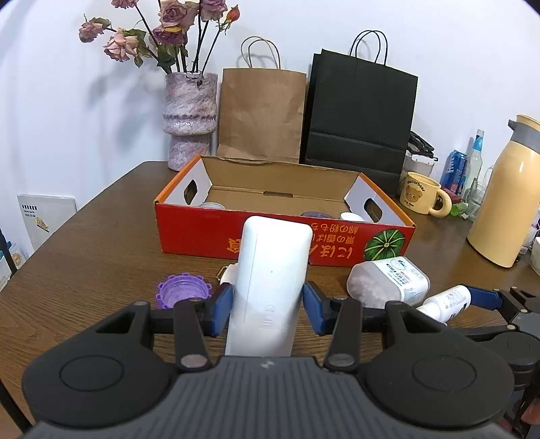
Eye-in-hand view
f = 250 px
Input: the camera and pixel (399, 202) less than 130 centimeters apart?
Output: yes
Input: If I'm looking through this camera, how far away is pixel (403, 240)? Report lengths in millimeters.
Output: approximately 299 millimeters
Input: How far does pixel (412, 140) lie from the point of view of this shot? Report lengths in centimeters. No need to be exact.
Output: approximately 55 centimeters
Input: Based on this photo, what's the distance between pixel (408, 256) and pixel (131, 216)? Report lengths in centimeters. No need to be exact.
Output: approximately 46 centimeters
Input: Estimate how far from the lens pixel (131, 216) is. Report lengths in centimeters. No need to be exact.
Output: approximately 37 centimeters
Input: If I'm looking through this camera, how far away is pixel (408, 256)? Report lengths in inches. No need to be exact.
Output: approximately 14 inches
